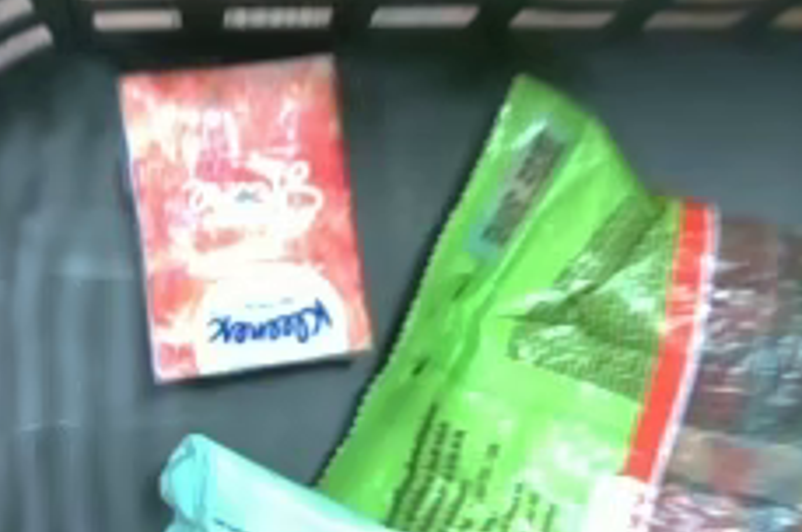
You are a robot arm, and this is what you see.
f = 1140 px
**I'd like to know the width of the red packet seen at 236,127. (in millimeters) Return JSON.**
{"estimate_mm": 49}

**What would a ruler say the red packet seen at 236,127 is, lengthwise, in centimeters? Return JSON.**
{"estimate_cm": 7.1}

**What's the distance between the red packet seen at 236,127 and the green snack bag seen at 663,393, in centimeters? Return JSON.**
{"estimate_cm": 12.8}

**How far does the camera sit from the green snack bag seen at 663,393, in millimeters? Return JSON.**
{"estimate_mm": 295}

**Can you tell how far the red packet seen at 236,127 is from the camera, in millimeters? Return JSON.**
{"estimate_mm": 267}

